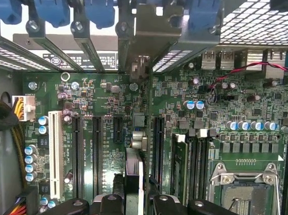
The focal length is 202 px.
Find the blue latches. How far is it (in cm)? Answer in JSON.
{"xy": [48, 8], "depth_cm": 7.7}
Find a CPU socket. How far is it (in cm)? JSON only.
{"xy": [244, 181], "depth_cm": 21.2}
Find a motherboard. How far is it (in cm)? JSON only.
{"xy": [105, 97], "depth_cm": 20.1}
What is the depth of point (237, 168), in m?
0.211
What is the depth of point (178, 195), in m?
0.197
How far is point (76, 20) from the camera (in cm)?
8.7
